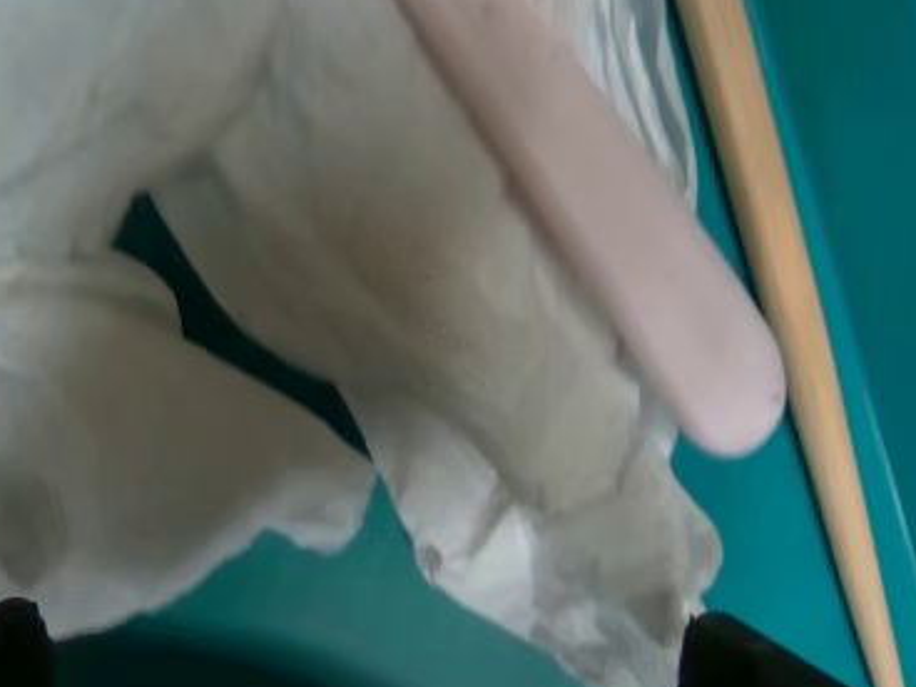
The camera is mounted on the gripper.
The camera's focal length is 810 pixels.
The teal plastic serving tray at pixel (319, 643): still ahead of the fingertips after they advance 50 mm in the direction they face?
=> no
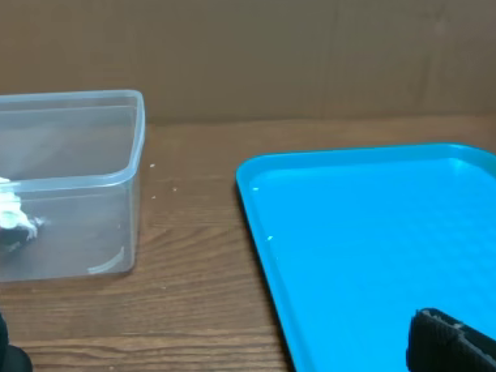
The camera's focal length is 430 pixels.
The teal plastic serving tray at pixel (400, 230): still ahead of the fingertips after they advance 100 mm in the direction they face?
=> yes
